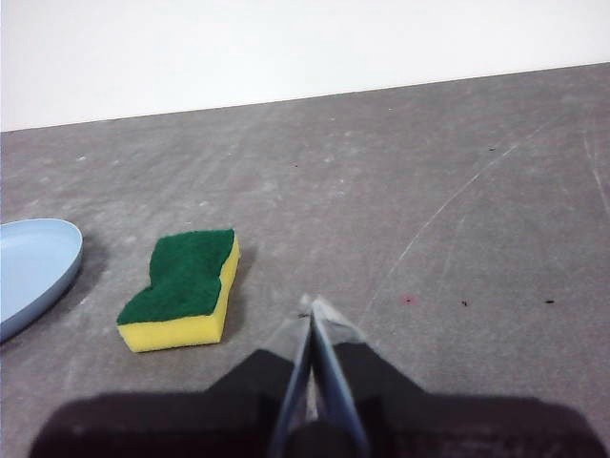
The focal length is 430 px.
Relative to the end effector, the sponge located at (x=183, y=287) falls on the left.
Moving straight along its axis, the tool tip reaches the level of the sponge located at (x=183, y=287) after 155 mm.
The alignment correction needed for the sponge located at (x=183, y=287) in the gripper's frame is 91 mm to the left and 78 mm down.
